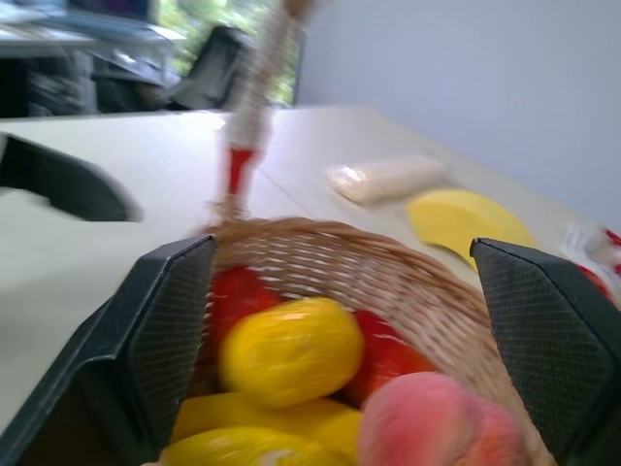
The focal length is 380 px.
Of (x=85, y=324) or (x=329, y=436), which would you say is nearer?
(x=85, y=324)

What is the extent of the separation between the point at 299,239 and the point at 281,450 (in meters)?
0.120

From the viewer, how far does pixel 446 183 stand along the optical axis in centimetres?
58.0

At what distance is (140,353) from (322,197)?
431 mm

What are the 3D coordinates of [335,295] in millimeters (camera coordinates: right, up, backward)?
(20, -44, -264)

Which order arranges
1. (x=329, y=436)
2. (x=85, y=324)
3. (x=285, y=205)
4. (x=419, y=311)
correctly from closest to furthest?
(x=85, y=324) < (x=329, y=436) < (x=419, y=311) < (x=285, y=205)

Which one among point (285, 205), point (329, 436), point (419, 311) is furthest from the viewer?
point (285, 205)

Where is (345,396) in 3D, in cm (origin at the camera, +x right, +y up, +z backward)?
(2.2, -8.9, -20.7)

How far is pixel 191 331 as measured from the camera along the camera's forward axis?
0.268ft

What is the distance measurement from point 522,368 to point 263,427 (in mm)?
131

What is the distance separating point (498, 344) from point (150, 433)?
76 mm

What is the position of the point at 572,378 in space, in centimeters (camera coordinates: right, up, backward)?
(4.5, -2.4, -6.3)

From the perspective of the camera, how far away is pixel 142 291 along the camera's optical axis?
0.066 m

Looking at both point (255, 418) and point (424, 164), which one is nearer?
point (255, 418)

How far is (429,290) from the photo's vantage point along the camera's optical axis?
0.237m

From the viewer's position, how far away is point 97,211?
0.590 feet

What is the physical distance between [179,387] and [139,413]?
0.013 metres

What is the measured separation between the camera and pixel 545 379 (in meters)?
0.070

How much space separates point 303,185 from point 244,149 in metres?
0.318

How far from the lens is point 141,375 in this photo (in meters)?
0.060

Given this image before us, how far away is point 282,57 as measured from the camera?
6.41 inches

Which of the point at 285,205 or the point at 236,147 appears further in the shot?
the point at 285,205

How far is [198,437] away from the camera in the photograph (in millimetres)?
152
